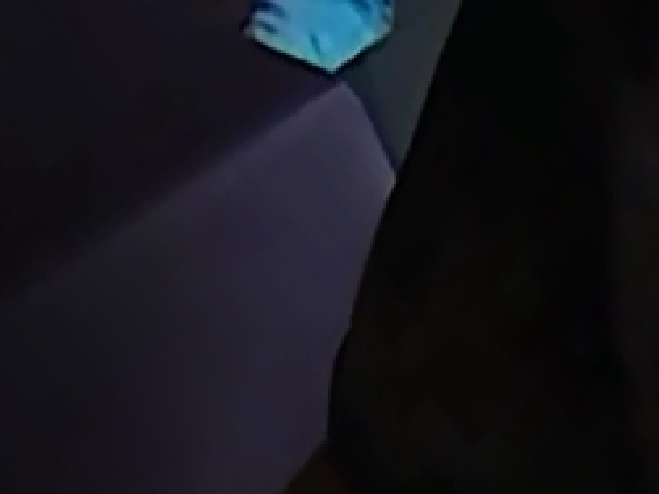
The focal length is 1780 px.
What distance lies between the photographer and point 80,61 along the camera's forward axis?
2.957 feet

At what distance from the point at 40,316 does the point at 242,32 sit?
1.285ft

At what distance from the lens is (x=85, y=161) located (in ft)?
3.09

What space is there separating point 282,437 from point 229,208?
0.11 meters

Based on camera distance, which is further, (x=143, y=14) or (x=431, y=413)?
(x=143, y=14)

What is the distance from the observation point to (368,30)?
1.07m

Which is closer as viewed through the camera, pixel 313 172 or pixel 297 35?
pixel 313 172

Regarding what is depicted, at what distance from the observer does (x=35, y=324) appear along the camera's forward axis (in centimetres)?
67.9

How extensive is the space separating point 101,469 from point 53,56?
251 millimetres

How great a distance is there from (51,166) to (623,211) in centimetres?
65.9

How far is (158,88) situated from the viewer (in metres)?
0.98

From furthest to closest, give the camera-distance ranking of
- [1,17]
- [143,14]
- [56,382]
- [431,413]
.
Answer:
1. [143,14]
2. [1,17]
3. [56,382]
4. [431,413]

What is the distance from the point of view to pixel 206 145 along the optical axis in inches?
40.43

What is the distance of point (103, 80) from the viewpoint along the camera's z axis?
92.5cm

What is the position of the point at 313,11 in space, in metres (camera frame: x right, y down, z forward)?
(-0.009, -0.138, 1.046)

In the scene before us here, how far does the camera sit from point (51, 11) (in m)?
0.87

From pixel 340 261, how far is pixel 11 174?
212 millimetres

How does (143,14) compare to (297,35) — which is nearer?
(143,14)

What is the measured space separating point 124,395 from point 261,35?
37.5 cm

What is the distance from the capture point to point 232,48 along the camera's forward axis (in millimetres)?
1024

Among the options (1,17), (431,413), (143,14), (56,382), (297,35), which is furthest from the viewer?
(297,35)

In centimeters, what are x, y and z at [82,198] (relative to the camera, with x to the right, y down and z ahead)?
(-13.1, -2.6, 95.1)

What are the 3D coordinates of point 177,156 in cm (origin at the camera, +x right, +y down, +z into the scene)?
(-8.6, -5.1, 100.8)
